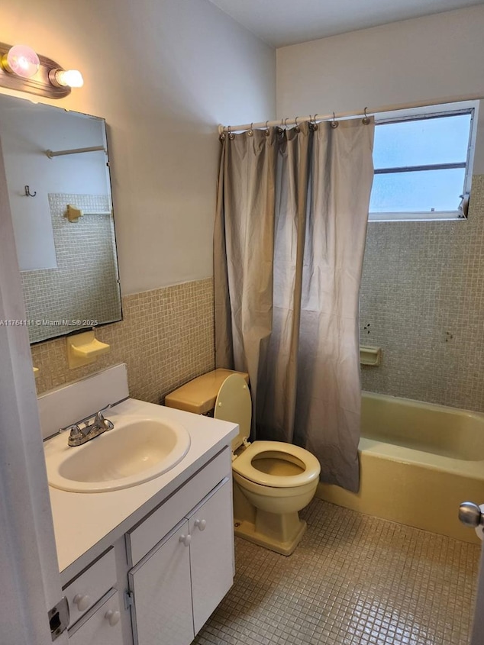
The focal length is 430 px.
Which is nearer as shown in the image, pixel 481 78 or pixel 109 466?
pixel 109 466

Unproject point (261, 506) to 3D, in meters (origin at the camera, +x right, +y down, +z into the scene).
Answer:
(0.09, 0.86, 2.00)

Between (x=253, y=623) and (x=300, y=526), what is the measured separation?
567mm

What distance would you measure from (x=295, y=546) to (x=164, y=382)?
1028mm

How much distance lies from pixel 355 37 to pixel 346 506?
8.85ft

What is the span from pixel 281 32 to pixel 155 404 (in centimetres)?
222

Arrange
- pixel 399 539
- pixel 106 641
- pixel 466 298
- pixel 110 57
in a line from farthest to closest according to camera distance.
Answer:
pixel 466 298 > pixel 399 539 > pixel 110 57 > pixel 106 641

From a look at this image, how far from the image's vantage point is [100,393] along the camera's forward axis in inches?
66.6

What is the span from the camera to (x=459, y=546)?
2076mm

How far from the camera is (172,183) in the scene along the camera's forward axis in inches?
78.0

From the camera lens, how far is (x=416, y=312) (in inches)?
106

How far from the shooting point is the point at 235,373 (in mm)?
2263

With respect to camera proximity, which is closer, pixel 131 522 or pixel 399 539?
pixel 131 522

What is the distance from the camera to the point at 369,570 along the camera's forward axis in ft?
6.38

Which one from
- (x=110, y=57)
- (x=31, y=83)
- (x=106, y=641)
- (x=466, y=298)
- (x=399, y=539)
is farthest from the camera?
(x=466, y=298)

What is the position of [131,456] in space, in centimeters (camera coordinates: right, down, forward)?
(-42, 51, 162)

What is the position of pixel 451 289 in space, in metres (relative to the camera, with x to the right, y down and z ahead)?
(1.26, -0.20, 2.55)

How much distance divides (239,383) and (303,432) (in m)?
0.56

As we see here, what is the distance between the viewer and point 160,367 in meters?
2.00

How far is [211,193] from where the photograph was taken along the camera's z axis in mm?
2269

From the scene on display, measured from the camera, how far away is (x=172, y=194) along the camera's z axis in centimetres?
199

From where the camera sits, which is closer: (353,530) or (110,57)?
(110,57)

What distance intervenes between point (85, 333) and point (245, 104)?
167cm
